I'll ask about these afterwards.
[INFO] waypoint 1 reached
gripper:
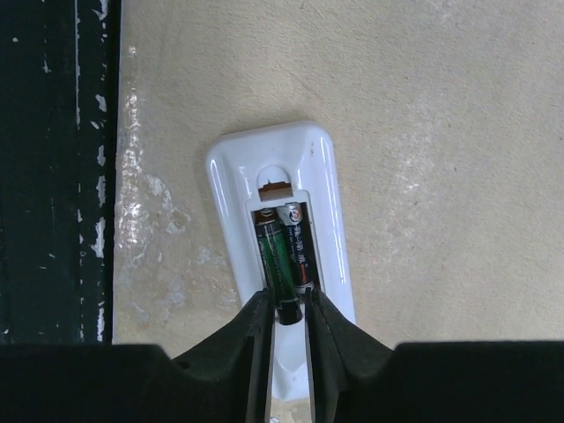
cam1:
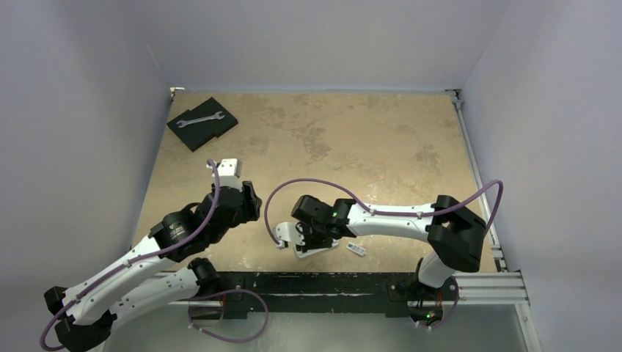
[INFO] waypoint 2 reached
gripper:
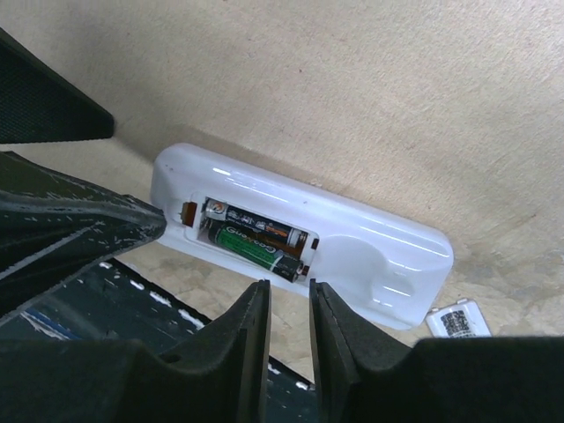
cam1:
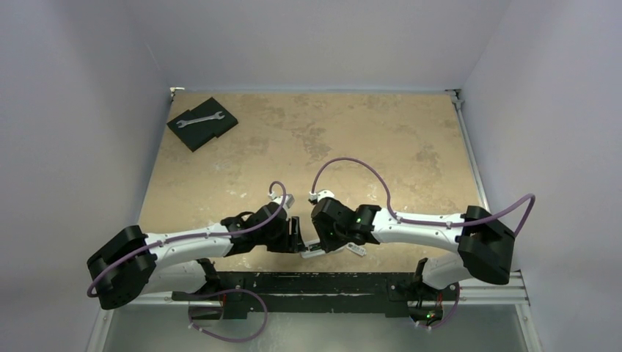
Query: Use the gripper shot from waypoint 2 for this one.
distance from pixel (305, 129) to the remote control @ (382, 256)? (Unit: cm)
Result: approx. 6.1 centimetres
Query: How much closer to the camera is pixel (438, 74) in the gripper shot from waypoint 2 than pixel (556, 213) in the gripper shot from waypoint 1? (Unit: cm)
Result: 3.2 centimetres
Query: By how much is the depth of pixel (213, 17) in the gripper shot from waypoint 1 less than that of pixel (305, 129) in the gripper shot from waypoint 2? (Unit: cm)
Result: 2.3 centimetres
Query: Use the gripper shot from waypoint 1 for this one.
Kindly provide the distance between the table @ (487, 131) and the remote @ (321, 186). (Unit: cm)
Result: approx. 7.8 centimetres
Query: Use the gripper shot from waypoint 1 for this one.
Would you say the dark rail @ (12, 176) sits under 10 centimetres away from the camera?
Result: no
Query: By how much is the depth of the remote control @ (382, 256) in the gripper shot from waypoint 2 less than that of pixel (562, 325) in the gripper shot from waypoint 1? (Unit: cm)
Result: 4.8 centimetres
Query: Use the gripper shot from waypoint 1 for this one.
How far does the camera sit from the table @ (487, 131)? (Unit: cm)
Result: approx. 16.0 centimetres
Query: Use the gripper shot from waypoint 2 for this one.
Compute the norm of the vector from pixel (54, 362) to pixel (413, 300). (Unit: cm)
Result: approx. 14.6 centimetres
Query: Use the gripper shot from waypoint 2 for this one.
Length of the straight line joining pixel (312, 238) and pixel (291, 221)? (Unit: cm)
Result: approx. 1.1 centimetres
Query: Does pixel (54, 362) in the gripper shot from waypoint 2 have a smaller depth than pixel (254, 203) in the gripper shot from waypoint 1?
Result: yes
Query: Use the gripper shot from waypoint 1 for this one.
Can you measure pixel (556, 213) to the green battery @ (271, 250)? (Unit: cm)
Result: approx. 13.8 centimetres
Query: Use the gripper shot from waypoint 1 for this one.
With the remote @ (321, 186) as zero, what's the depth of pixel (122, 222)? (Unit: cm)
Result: approx. 2.2 centimetres
